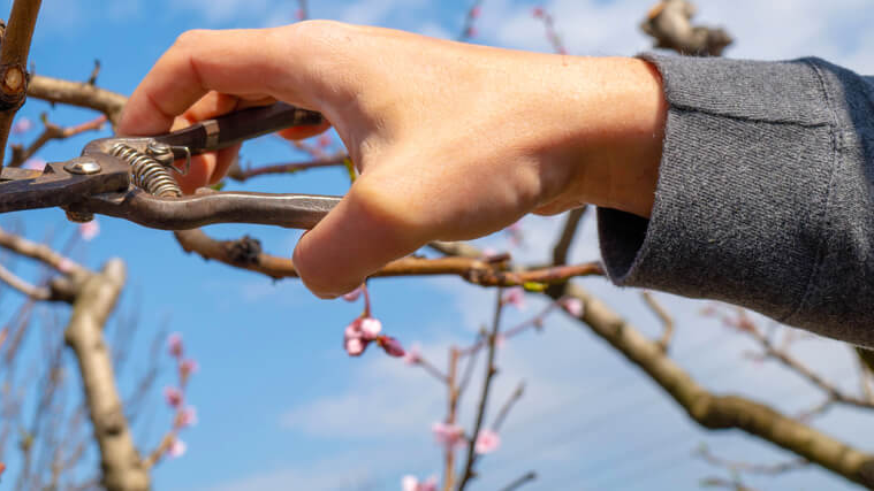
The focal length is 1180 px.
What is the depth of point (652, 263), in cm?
37.3
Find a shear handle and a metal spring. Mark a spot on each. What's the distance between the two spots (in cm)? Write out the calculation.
Shear handle: at (210, 208), depth: about 37.7 cm
Metal spring: at (147, 173), depth: about 40.6 cm
Gap across the image: about 2.6 cm
Depth gap = 40.6 - 37.7 = 2.9 cm
Straight-line distance = sqrt(gap across the image^2 + depth gap^2) = sqrt(2.6^2 + 2.9^2) = 3.9 cm
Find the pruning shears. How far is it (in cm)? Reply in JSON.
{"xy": [128, 182], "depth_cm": 38.1}
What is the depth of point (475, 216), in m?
0.35
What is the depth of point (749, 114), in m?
0.37
